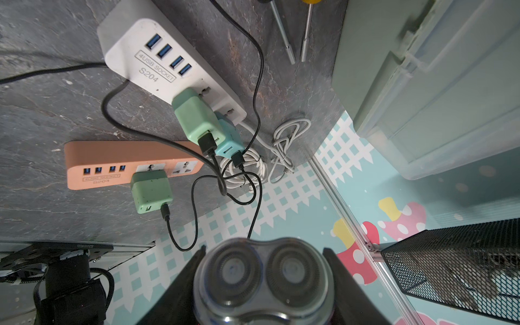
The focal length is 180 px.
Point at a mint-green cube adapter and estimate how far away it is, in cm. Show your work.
Pixel: (149, 184)
Edges: (146, 171), (156, 209)
Span in pixels = sqrt((156 - 146)**2 + (209 - 171)**2) = 39 px
Real span ~ 5.0 cm
Distance = focal length * real span / span in pixels = 180 * 5.0 / 39 = 23.1 cm
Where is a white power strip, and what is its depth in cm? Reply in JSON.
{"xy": [149, 52], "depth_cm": 13.4}
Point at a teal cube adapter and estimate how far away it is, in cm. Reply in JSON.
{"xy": [231, 145], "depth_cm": 21.1}
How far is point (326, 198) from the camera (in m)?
0.822
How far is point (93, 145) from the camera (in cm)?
20.3
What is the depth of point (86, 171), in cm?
19.7
